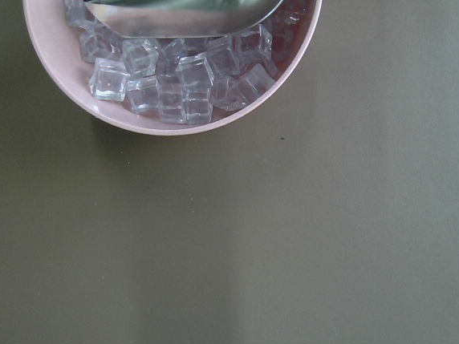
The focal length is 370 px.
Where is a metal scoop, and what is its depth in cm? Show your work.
Position in the image: (151, 15)
Edge pixels: (95, 15), (268, 15)
Size in pixels = 268 - 95 = 173 px
True size ~ 12.7 cm
Distance = focal length * true size / size in pixels = 370 * 12.7 / 173 = 27.2 cm
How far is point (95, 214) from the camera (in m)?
0.348
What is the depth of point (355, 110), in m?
0.333
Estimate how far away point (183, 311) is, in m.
0.344
